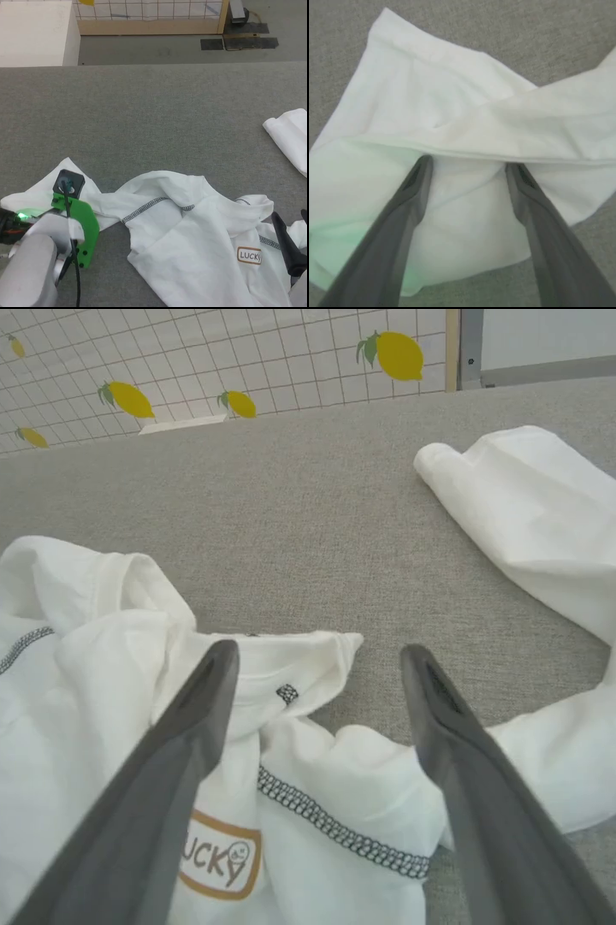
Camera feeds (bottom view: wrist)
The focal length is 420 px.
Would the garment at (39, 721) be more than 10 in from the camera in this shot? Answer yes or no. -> No
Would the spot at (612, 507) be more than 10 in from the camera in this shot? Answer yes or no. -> No
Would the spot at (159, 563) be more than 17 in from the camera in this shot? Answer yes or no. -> No
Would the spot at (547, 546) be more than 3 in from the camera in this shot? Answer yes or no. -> Yes
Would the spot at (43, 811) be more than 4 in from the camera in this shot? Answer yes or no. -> Yes
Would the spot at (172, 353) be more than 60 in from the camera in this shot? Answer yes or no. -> No
